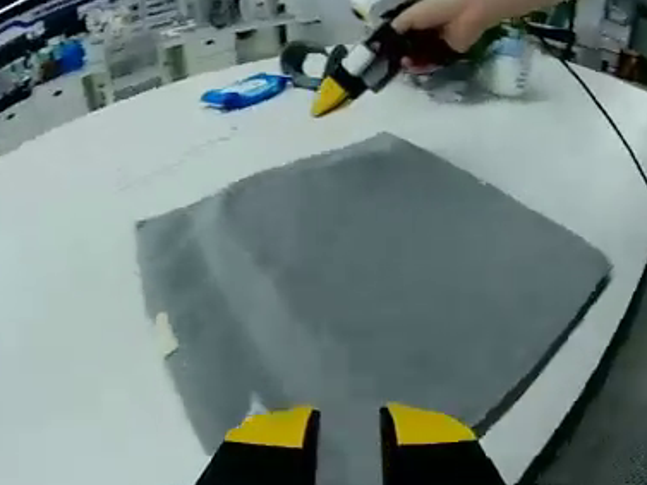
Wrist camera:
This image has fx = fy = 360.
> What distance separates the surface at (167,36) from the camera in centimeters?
251.0
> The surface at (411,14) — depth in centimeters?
31.0
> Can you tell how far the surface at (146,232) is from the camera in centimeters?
36.1
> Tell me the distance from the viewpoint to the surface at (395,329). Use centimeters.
24.6
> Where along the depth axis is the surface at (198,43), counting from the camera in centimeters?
238.3
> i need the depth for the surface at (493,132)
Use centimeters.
52.4
